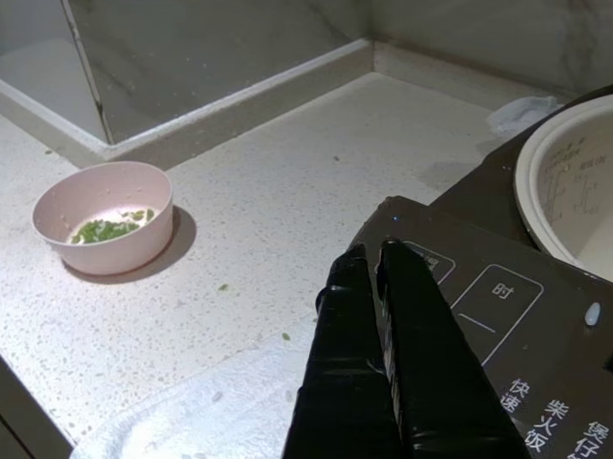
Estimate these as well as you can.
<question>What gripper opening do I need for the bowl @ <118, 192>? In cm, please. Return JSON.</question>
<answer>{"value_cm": 11.9}</answer>
